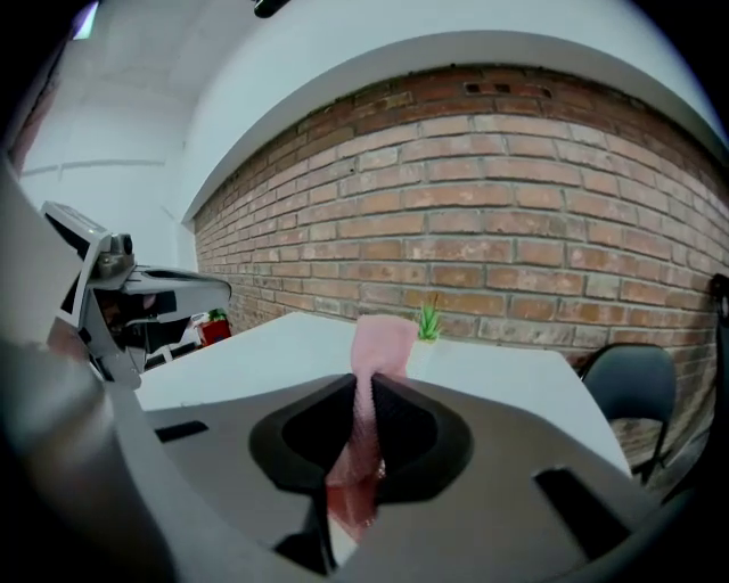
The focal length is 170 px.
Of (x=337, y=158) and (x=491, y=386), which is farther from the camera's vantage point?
(x=337, y=158)

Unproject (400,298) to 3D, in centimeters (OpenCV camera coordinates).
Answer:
(9.0, 2.8, 42.2)

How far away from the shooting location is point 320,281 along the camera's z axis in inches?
21.17

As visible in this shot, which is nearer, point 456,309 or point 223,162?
point 456,309

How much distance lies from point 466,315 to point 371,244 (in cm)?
28.5

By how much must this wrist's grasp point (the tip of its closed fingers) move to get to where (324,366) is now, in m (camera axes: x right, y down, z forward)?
(-0.072, 0.100, 0.207)

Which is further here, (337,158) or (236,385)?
(337,158)

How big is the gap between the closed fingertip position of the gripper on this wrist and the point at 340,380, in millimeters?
14

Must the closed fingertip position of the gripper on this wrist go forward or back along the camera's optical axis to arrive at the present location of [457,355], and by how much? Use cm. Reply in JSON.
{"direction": "forward", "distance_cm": 20.9}

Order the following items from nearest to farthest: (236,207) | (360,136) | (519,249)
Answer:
(519,249), (360,136), (236,207)

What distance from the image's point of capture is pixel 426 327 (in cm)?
30.2

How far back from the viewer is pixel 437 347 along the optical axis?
350 mm

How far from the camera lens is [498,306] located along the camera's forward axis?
315 mm

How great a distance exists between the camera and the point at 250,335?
427mm

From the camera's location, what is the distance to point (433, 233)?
35.6 centimetres

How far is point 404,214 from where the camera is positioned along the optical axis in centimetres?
37.7

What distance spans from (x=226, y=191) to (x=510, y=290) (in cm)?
139.9

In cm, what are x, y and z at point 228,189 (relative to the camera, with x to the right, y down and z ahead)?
(-81.5, -58.9, 78.6)

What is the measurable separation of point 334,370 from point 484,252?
15.05 inches

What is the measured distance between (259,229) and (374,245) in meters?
0.563

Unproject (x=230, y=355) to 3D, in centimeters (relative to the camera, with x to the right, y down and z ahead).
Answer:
(-30.8, 15.8, 32.3)

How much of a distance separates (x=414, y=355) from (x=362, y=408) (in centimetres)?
24.5

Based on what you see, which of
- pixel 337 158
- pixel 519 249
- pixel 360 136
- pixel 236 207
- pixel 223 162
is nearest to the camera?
pixel 519 249

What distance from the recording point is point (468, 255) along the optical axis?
32.9 cm

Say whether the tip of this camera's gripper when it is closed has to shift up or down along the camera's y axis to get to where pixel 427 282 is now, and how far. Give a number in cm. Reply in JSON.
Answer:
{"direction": "up", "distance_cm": 6.4}

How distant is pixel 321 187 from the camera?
471mm

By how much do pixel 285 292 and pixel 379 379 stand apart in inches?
25.07
